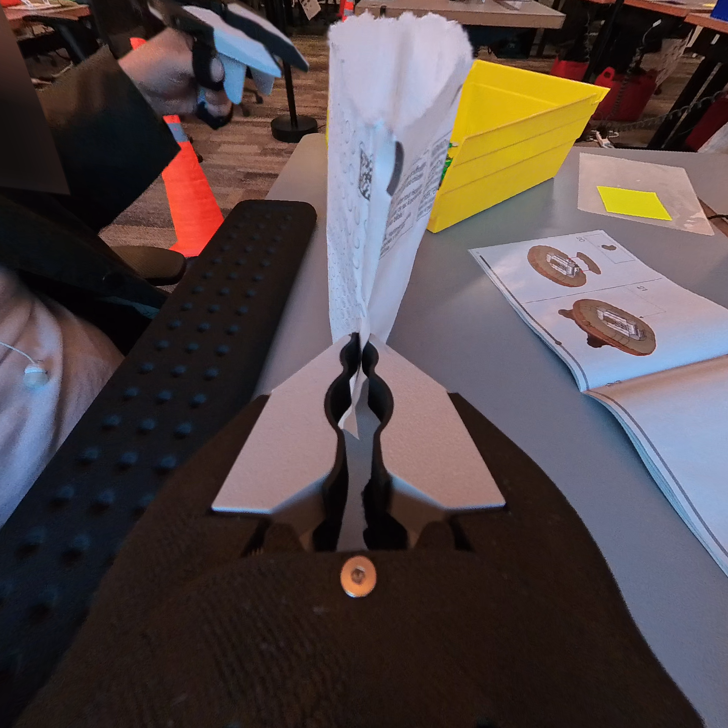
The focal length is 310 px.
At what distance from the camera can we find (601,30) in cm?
212.5

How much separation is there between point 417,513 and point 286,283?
0.261 metres

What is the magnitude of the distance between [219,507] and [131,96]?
47.0 cm

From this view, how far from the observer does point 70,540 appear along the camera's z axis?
15.3 centimetres

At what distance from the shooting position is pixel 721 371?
9.33 inches

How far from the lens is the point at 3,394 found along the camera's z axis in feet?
0.698

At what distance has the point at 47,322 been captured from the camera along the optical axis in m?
0.259

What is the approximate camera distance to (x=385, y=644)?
4.3 centimetres

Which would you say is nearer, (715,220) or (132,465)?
(132,465)

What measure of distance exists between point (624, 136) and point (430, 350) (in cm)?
368.2

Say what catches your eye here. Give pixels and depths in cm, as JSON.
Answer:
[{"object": "table", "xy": [473, 334], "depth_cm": 26.9}, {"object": "orange cone", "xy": [189, 197], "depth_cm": 126.5}, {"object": "yellow square", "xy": [634, 203], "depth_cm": 41.8}, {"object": "torn-open white paper bag", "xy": [378, 177], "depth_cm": 9.2}, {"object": "bin", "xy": [508, 145], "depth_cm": 32.6}, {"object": "open instruction booklet", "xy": [614, 311], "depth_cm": 28.3}]

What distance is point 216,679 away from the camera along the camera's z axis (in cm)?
4.0

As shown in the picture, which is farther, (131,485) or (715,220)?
(715,220)

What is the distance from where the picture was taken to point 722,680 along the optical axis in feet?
0.463

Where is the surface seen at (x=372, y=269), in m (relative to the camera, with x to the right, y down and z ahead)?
(0.003, -0.034, 0.110)

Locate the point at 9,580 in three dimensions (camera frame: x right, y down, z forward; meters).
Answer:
(-0.166, 0.101, 0.143)

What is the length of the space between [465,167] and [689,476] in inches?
12.18

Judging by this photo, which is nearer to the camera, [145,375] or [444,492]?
[444,492]
